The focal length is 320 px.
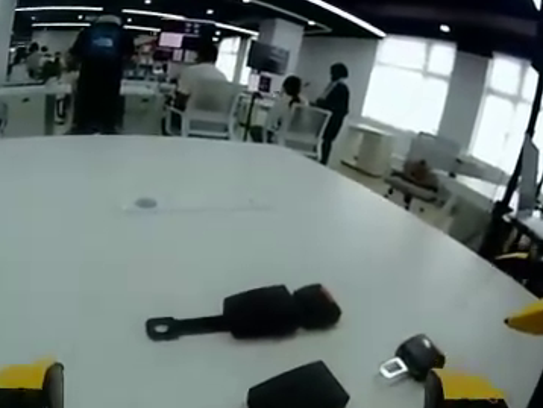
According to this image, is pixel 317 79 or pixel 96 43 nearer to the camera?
pixel 96 43

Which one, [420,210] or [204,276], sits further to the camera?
[420,210]

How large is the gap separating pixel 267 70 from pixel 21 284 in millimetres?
5216

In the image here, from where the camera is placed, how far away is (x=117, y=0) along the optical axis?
186.70 inches

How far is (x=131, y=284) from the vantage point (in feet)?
1.085

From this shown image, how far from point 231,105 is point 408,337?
274.5 cm

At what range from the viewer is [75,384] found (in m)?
0.192

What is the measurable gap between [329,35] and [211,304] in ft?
23.407

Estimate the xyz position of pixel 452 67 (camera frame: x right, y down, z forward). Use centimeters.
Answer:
(297.3, -221.6, 427.3)

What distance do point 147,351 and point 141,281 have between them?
0.107 m

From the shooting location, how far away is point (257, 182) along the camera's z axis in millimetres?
785

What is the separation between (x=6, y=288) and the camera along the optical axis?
0.253 m

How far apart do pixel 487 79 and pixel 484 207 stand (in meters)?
3.271

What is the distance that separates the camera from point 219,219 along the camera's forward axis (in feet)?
1.802

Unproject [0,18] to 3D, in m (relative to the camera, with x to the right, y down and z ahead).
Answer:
(-3.800, -2.817, 2.806)

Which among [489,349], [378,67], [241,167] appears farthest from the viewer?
[378,67]

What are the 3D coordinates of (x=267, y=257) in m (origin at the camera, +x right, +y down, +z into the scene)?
(-0.005, 0.078, 0.466)

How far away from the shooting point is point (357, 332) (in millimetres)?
345

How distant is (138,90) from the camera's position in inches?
115.62

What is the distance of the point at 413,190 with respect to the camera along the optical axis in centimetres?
284.2

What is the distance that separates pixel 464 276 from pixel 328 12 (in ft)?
19.922

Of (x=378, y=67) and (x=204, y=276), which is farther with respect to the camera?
(x=378, y=67)

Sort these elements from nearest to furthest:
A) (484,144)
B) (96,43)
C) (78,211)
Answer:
1. (78,211)
2. (96,43)
3. (484,144)
